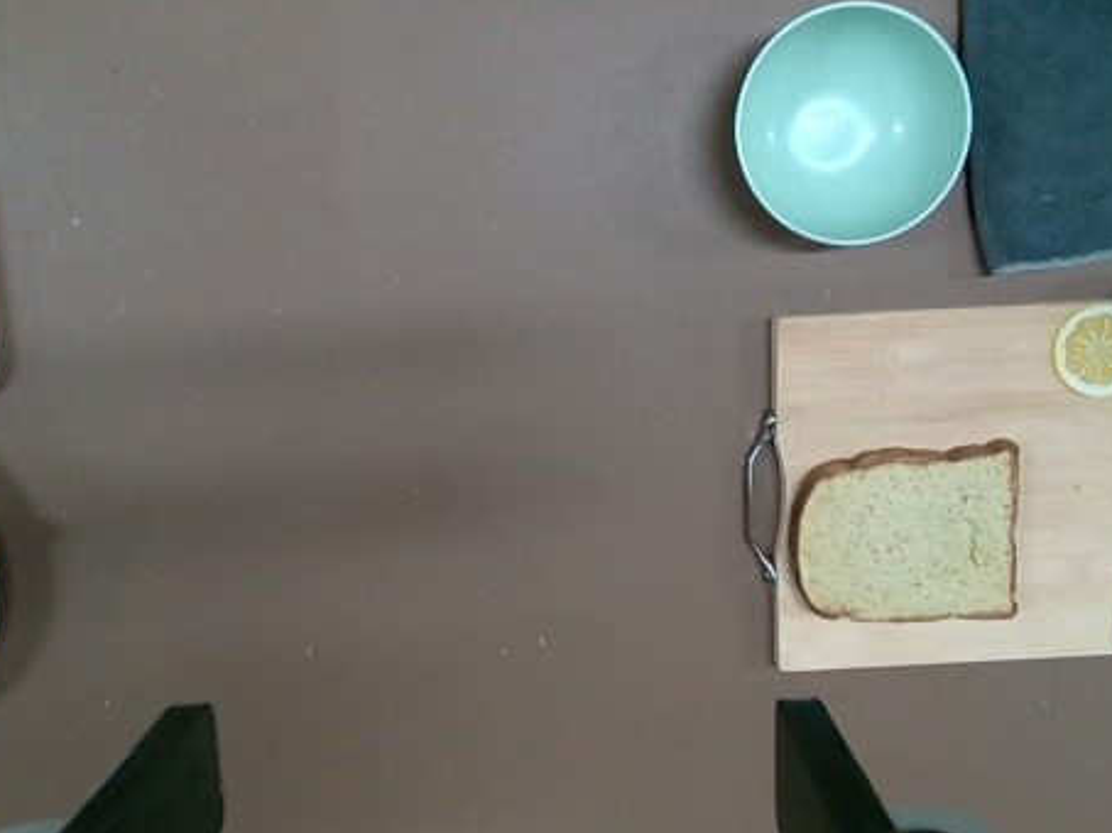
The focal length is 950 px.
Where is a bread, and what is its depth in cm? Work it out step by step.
Pixel: (902, 527)
Endpoints: (795, 535), (1013, 528)
Size in pixels = sqrt((1013 - 795)^2 + (535 - 528)^2) = 218 px
Real size: about 14.4 cm
Depth = focal length * real size / size in pixels = 950 * 14.4 / 218 = 62.8 cm
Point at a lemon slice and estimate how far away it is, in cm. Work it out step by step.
Pixel: (1103, 344)
Endpoints: (1100, 305), (1100, 395)
Size in pixels = 395 - 305 = 90 px
Real size: about 5.8 cm
Depth = focal length * real size / size in pixels = 950 * 5.8 / 90 = 61.2 cm
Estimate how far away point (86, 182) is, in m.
0.58
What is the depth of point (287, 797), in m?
0.65
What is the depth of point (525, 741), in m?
0.65
